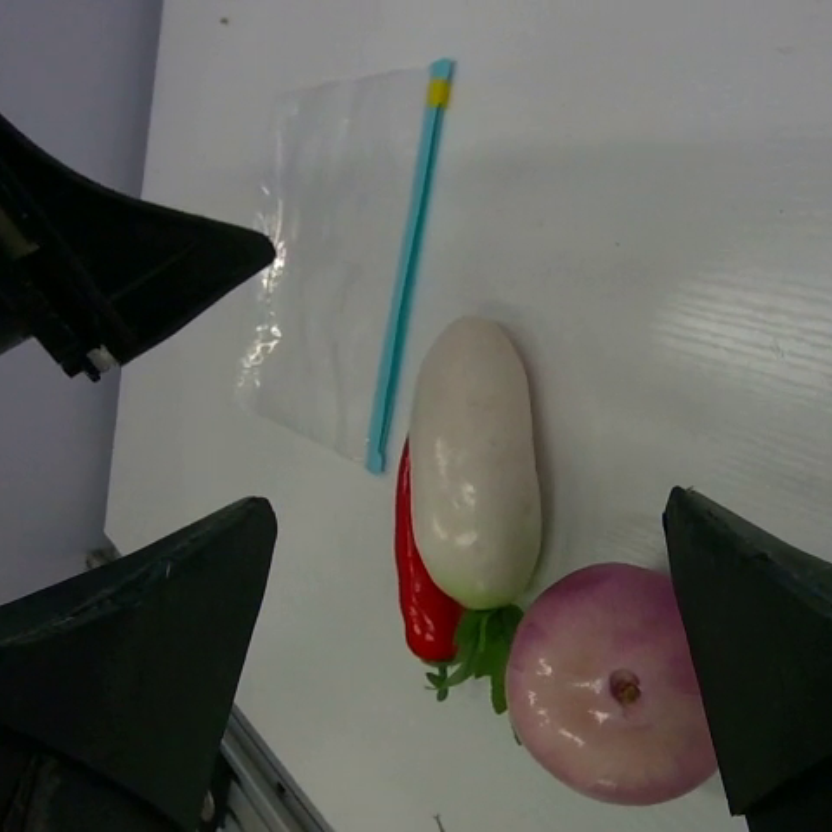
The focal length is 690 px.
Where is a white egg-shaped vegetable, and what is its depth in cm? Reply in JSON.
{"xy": [475, 460], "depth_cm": 27.9}
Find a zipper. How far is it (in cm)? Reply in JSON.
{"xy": [406, 260], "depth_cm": 38.1}
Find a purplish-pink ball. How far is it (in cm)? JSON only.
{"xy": [612, 708], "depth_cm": 21.3}
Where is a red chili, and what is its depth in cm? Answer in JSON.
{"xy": [420, 590], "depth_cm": 32.4}
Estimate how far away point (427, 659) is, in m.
0.325
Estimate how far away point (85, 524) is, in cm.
77.3
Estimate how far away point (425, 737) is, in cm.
36.2
